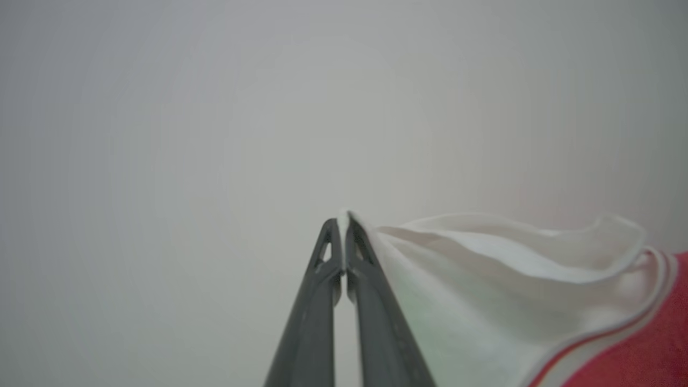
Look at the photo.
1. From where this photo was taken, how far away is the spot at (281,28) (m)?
0.401 m.
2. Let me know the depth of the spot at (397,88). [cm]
41.5 cm.
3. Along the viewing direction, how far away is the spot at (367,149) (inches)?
16.4 in.
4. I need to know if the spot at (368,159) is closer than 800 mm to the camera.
Yep.
